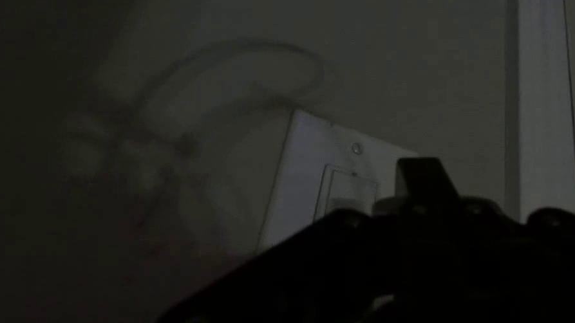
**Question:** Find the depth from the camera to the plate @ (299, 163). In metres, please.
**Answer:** 0.262 m, roughly.

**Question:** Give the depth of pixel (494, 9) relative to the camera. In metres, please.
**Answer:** The depth is 0.354 m.

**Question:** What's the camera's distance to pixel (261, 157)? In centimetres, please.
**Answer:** 25.7 cm.

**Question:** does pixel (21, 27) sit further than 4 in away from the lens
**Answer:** yes

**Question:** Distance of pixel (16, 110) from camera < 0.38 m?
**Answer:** yes

